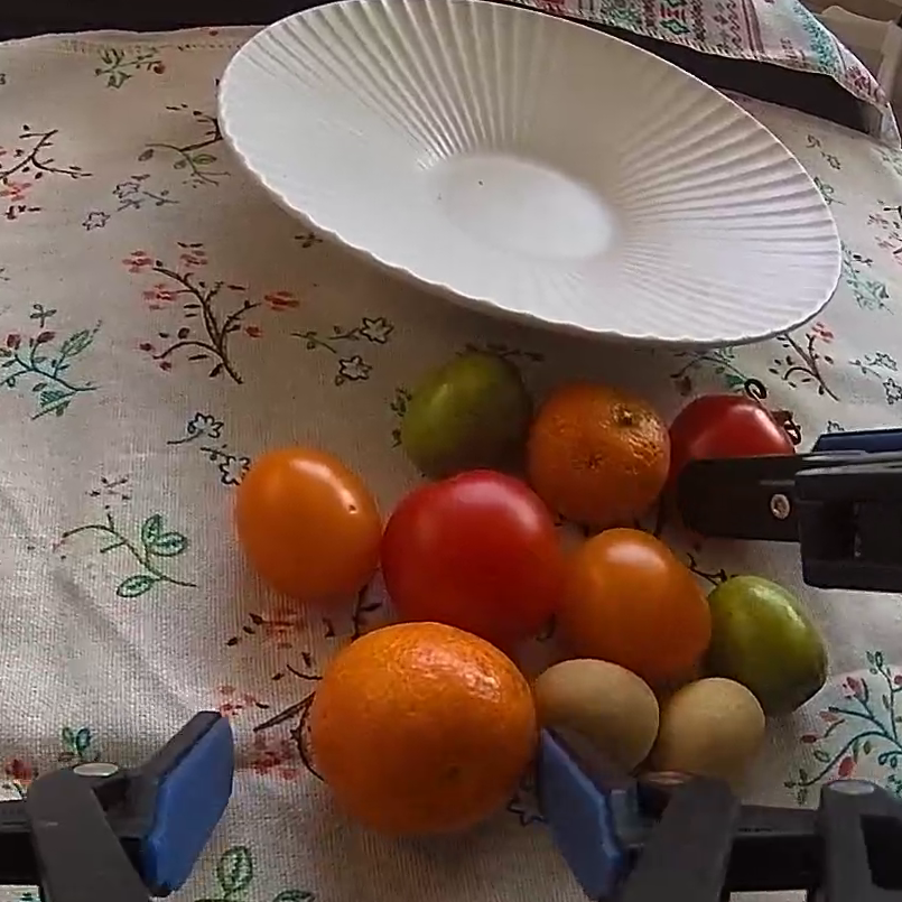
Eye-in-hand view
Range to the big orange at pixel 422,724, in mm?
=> approximately 146 millimetres
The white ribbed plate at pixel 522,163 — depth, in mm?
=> approximately 293 millimetres
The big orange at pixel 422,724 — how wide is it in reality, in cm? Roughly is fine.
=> approximately 4 centimetres
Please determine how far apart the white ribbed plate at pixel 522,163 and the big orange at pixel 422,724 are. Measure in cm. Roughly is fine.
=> approximately 24 centimetres
